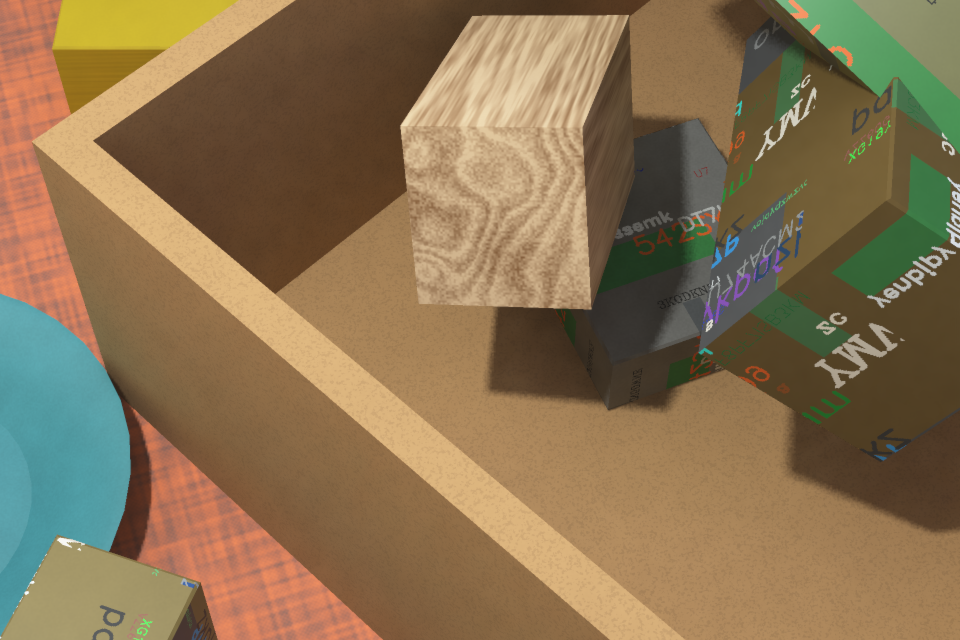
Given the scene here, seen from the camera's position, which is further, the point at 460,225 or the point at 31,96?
the point at 31,96

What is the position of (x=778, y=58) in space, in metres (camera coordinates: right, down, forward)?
(0.089, -0.078, 0.516)

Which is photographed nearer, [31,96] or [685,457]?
[685,457]

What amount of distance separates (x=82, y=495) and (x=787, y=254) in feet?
0.723

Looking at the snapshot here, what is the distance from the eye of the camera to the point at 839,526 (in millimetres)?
519

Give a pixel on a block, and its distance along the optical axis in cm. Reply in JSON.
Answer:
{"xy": [521, 161], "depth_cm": 46.1}

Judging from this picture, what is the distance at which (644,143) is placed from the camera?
0.571 metres

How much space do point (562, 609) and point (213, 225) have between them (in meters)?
0.192

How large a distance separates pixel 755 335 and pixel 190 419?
16.8 centimetres

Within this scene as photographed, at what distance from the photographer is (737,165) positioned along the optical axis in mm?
501

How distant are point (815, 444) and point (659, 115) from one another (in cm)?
14.1

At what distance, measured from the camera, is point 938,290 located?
42.4 centimetres

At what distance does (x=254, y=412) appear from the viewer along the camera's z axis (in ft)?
1.500

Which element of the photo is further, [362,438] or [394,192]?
[394,192]

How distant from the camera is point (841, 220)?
423 millimetres

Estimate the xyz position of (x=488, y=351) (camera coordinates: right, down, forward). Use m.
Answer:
(0.003, 0.010, 0.556)

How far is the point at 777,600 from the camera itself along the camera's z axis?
506mm

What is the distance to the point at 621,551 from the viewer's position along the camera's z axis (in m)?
0.515
